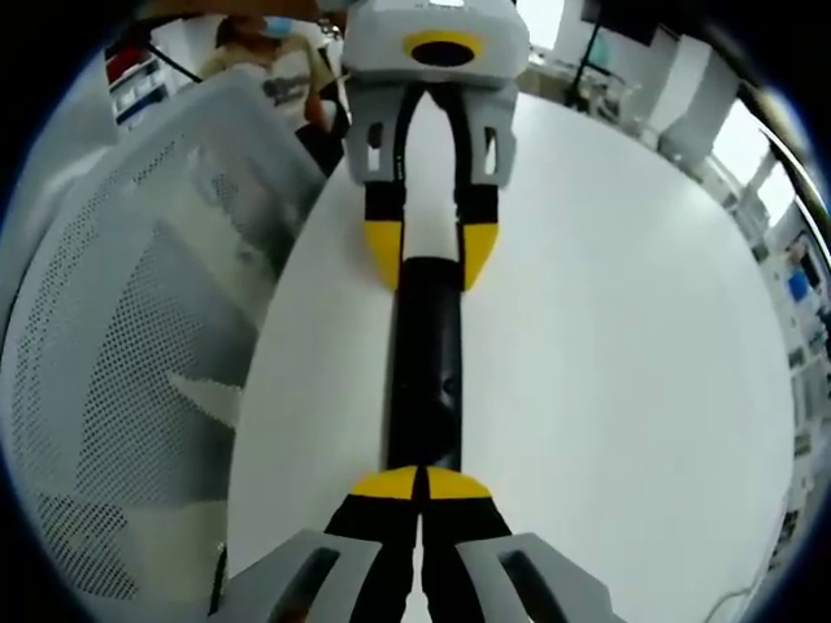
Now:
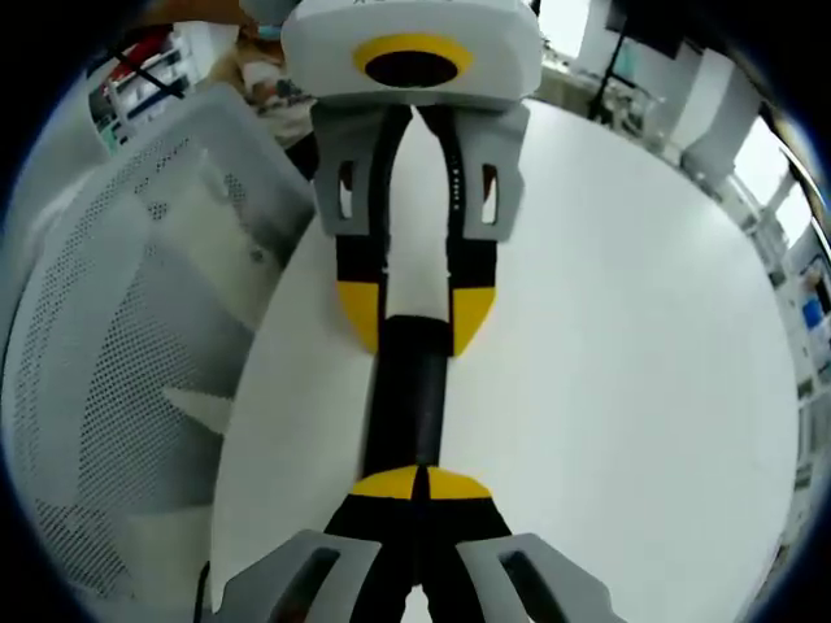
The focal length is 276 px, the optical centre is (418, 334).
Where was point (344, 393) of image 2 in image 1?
[370, 325]
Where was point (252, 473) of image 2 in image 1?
[276, 415]
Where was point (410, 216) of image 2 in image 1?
[415, 183]
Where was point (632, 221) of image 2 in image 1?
[610, 190]
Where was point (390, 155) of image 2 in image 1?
[407, 121]
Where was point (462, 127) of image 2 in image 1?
[468, 99]
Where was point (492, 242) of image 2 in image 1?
[494, 186]
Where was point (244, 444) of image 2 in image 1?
[268, 387]
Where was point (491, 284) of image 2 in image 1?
[495, 222]
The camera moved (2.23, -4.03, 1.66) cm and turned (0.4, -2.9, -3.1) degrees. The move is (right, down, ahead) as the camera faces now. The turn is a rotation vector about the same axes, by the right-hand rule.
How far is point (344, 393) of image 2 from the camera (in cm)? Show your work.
Same point in image 1: (370, 325)
Lens distortion: small
Corrected for the turn = (370, 325) rotated by (-0.4, 2.9, 3.1) degrees = (385, 325)
Shift in y = 325 − 393 = -68 px
Pixels from centre = 325 − 334 = -9 px
Depth = (focal length × move down − pixels from centre × move ahead) ÷ shift = (276 × (-4.03) − (-9) × 1.66) ÷ (-68) = (-1112.28 − (-14.94)) ÷ (-68) = -1097.34 ÷ (-68) = 16.1 cm
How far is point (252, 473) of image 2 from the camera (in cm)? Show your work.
Same point in image 1: (276, 415)
Lens distortion: too large to triangulate
Depth by eye ≈ 13.1 cm
